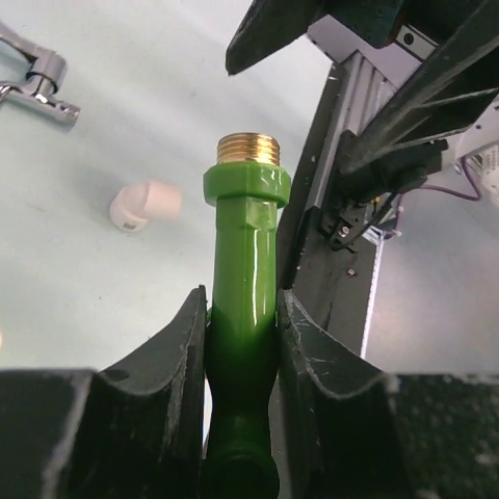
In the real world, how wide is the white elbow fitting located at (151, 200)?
Around 0.032 m, I'd say.
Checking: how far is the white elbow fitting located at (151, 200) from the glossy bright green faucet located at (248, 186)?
Roughly 0.250 m.
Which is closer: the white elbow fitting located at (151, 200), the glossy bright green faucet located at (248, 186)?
The glossy bright green faucet is in front.
